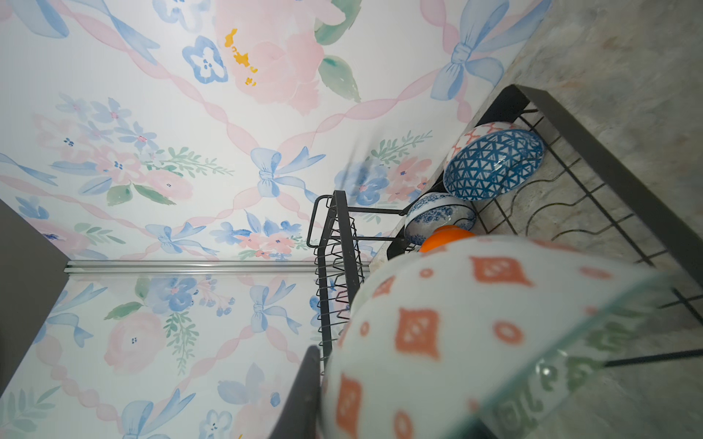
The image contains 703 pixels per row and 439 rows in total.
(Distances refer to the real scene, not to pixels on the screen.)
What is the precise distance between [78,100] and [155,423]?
0.672m

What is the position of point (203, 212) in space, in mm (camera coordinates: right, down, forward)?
(-330, -19, 633)

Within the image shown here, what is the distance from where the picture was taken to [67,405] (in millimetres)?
573

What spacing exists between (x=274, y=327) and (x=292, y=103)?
0.627 meters

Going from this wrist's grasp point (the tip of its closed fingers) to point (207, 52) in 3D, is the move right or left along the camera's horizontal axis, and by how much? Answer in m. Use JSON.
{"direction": "left", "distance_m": 0.180}

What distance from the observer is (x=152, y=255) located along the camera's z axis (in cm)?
76.1

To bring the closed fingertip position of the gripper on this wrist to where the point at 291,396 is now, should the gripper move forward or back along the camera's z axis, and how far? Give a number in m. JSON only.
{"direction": "back", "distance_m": 0.025}

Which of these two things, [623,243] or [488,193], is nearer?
[623,243]

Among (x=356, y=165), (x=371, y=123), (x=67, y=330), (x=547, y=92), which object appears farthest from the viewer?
(x=67, y=330)

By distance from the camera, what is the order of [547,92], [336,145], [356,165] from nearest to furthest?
[547,92] → [336,145] → [356,165]

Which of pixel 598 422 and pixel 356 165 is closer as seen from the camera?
pixel 598 422

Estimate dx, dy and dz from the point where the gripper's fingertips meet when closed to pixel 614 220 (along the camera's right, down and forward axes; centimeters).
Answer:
(28.8, -5.1, 15.5)

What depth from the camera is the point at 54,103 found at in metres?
0.397

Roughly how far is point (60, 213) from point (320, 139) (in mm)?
652

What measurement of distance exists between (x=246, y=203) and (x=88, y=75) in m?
0.335

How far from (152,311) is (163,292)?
0.192 ft

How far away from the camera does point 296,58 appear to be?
37.0cm

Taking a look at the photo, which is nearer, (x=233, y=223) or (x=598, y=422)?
(x=598, y=422)

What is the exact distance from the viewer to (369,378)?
60 millimetres

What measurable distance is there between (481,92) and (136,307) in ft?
3.265

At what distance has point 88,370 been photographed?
618 millimetres

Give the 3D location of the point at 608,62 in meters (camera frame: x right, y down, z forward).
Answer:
(0.299, -0.160, 0.266)

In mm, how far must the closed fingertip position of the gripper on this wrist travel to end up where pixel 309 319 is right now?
770

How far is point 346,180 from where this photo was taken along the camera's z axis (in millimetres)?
584

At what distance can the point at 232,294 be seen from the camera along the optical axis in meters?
0.805

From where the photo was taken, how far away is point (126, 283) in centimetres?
75.5

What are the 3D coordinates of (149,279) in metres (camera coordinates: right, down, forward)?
(-0.576, 0.175, 0.775)
